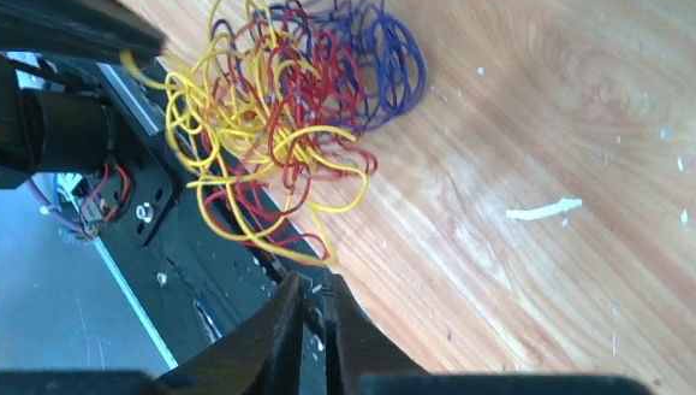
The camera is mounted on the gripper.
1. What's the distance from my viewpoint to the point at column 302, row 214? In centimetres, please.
31.9 cm
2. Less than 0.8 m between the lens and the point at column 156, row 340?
Yes
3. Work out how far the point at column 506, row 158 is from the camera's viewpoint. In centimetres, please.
24.9 cm
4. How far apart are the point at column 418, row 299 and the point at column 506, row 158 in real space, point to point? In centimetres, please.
8.6 cm
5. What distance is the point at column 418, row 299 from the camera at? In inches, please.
10.9 in
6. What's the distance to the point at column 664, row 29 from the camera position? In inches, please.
8.4 in
